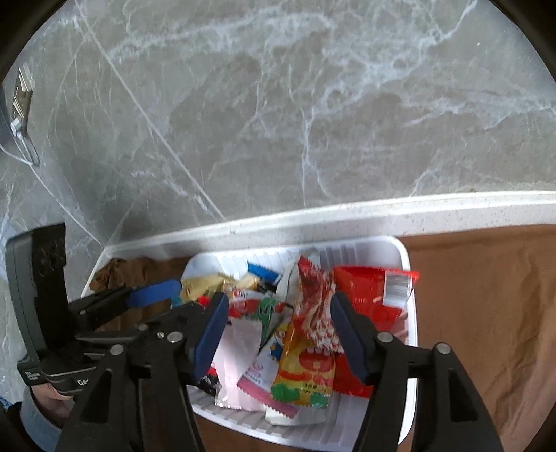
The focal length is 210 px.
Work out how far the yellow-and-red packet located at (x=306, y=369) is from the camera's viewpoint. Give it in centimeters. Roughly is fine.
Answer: 13
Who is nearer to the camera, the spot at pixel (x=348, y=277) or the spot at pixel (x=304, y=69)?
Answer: spot at pixel (x=304, y=69)
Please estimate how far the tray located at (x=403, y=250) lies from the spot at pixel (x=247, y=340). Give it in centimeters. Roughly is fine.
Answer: 16
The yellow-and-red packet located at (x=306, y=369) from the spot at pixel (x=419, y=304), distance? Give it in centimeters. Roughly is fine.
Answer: 12
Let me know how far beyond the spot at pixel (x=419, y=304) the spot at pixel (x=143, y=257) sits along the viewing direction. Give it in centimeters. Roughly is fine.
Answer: 22
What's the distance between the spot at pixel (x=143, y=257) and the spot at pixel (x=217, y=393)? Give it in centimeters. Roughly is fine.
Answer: 33
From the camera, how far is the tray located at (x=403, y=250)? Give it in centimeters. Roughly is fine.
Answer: 18
